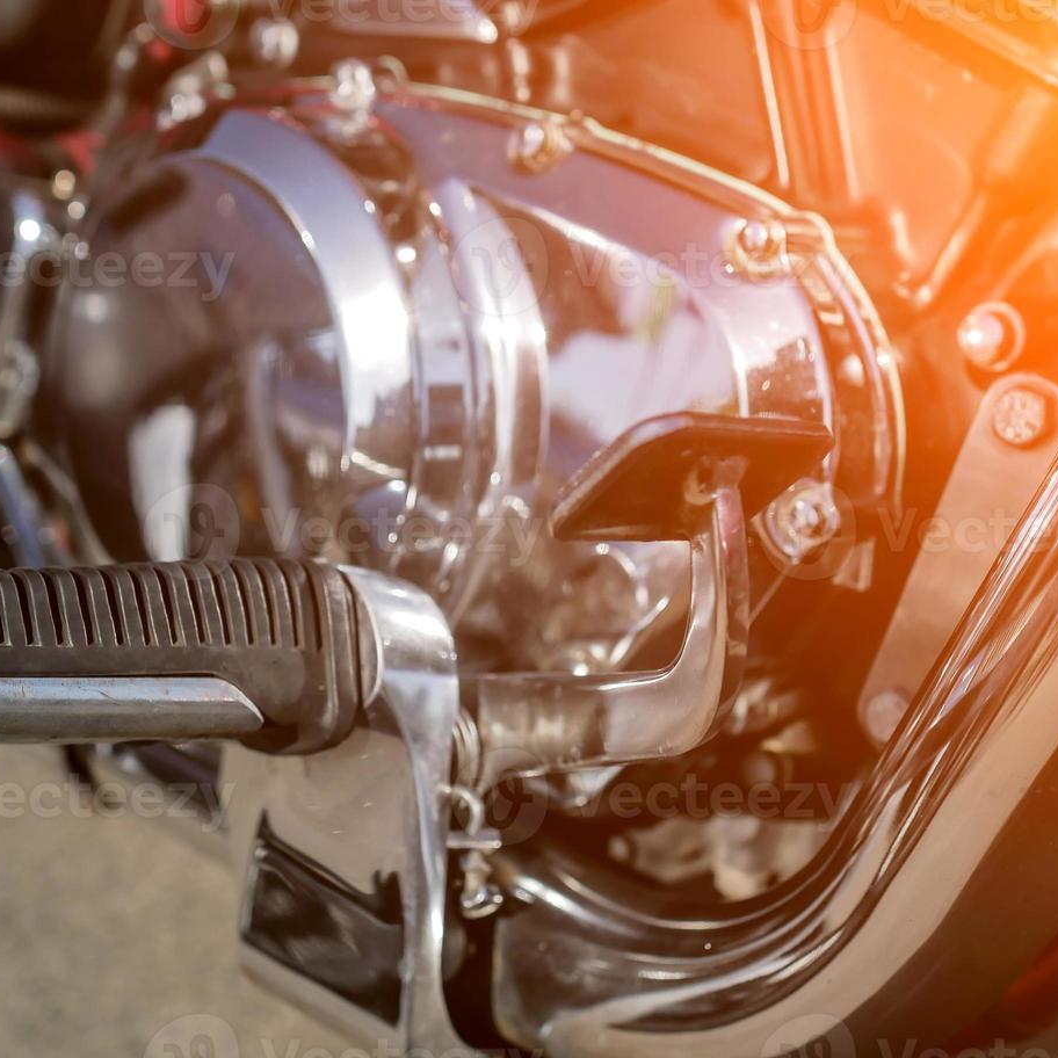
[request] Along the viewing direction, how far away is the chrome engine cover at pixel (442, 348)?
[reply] About 67.8 centimeters
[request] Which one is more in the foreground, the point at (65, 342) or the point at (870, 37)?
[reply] The point at (870, 37)
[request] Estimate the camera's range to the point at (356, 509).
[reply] About 70.0 centimeters
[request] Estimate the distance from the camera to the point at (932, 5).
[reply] About 62.0 centimeters
